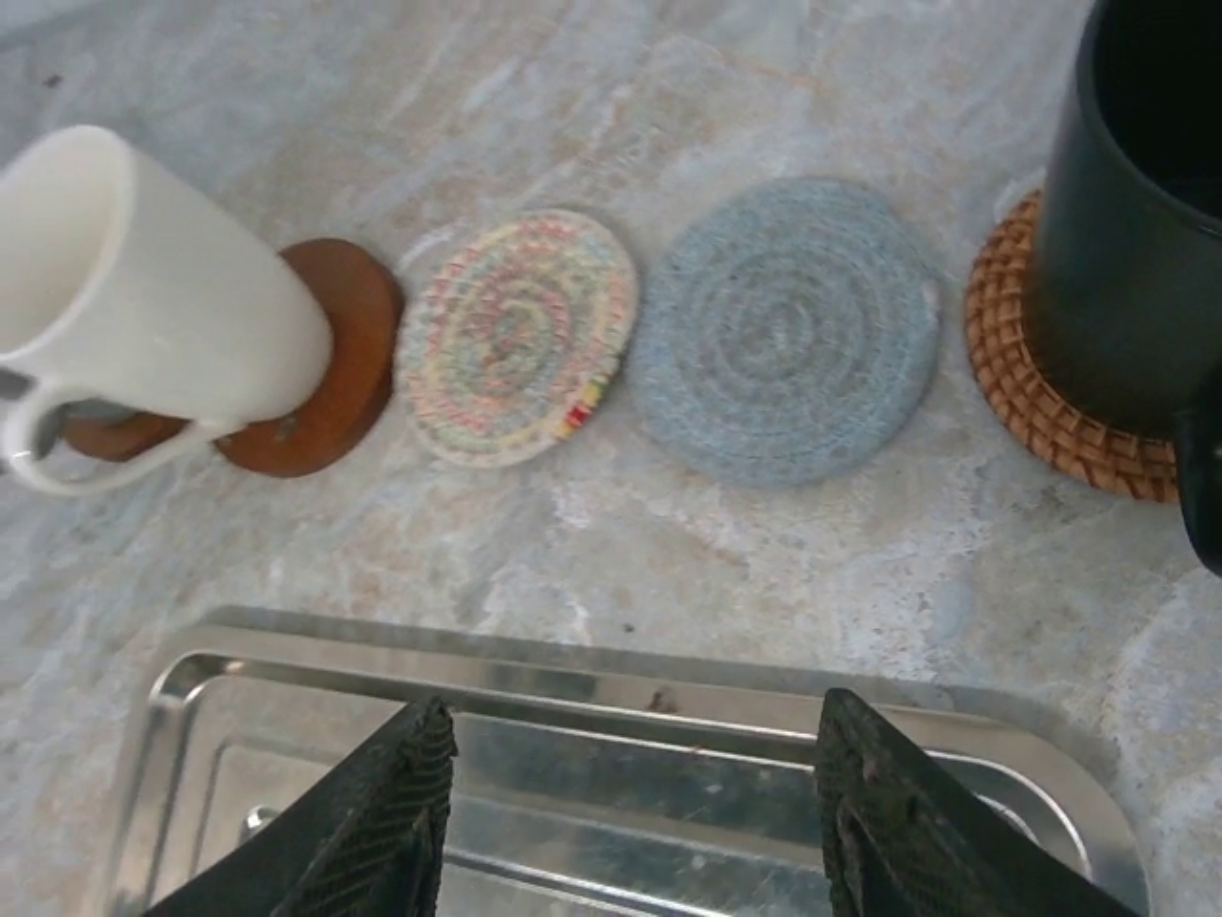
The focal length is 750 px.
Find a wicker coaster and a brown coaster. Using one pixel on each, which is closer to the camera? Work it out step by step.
Wicker coaster: pixel (510, 344), depth ≈ 28.6 cm
Brown coaster: pixel (1114, 459), depth ≈ 20.0 cm
Depths: 20.0 < 28.6
Closer to the camera: brown coaster
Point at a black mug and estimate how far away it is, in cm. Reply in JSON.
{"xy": [1121, 306], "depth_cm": 15.2}
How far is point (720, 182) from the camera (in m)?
0.28
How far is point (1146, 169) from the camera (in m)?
0.20
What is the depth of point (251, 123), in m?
0.40
